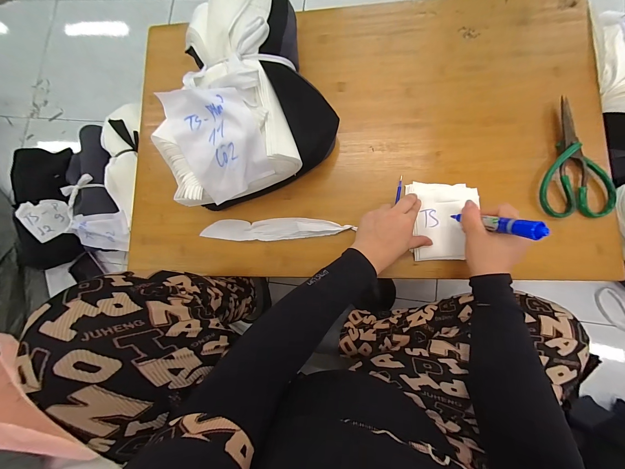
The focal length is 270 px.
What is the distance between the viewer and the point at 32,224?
0.64 metres

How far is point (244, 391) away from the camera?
293 mm

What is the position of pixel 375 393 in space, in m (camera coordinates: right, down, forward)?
(0.085, 0.215, 0.360)

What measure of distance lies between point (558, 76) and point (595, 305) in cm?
49.1

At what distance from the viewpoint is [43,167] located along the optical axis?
679mm

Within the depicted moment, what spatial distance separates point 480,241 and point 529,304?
13.7 cm

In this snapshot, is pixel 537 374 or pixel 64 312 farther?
pixel 537 374

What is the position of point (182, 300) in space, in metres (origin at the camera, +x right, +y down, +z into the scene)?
(-0.142, 0.072, 0.289)

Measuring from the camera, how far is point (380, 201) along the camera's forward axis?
44.1 cm

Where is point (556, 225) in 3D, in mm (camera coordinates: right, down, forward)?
(377, -14, 410)

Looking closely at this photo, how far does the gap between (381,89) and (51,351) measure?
0.55 metres

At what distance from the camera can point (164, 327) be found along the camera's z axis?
254mm

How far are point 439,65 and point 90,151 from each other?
83.9cm

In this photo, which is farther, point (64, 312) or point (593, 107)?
point (593, 107)

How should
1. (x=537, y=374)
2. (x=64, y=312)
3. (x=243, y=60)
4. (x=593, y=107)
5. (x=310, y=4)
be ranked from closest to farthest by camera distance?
(x=64, y=312) → (x=537, y=374) → (x=243, y=60) → (x=593, y=107) → (x=310, y=4)

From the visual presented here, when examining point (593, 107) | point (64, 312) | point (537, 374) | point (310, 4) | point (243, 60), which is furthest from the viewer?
point (310, 4)

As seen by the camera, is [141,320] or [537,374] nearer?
[141,320]

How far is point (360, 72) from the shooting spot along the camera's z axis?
0.48 meters

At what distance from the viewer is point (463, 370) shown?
1.180 ft

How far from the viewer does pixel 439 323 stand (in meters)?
0.42

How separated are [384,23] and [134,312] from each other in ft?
1.96

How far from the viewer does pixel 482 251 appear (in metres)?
0.34

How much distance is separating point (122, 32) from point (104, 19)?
6.9cm
